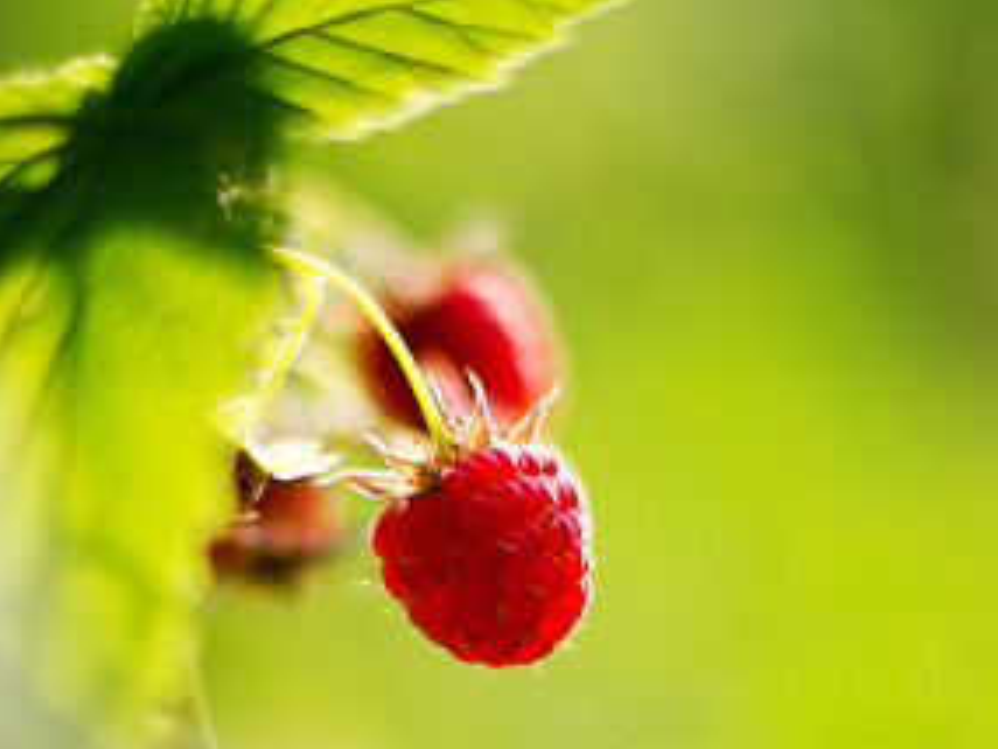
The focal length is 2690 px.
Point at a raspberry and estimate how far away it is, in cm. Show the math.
Location: (488, 551)
Edge pixels: (477, 446), (499, 663)
Size in pixels = √((499 - 477)² + (663 - 446)²) = 218 px
Physical size ≈ 1.8 cm
Distance from the camera = focal length · physical size / size in pixels = 2690 · 1.8 / 218 = 22.2 cm
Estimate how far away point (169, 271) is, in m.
0.18
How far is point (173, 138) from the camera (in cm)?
19.1
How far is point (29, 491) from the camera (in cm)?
17.6
